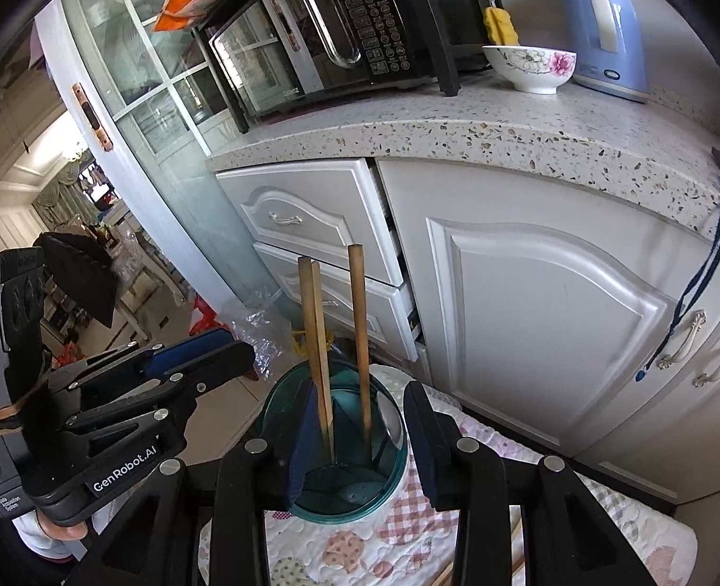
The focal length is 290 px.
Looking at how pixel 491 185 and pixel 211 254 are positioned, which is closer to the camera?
pixel 491 185

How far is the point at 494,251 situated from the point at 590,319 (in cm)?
14.4

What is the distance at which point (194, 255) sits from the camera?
642 mm

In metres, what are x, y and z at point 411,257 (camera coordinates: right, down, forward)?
(0.075, -0.052, 0.422)

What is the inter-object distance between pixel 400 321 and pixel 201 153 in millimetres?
616

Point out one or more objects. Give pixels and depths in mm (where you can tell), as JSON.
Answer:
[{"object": "teal see-through cup", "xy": [353, 501]}, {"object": "metal spoon", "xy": [395, 423], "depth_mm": 184}]

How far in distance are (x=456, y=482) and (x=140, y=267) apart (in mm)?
1898

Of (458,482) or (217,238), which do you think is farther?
(217,238)

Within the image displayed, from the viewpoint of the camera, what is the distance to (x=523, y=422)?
0.542 m

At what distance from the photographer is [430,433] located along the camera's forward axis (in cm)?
8.4

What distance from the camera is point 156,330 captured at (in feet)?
5.166

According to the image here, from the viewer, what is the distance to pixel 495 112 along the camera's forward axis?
20.6 cm

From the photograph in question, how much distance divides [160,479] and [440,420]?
0.297ft

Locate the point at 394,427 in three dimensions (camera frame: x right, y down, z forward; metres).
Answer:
(0.024, 0.090, 0.183)

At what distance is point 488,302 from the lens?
1.241 ft

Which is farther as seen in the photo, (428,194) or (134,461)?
(428,194)

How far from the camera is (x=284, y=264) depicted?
2.246ft

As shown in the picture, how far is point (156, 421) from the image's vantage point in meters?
0.083
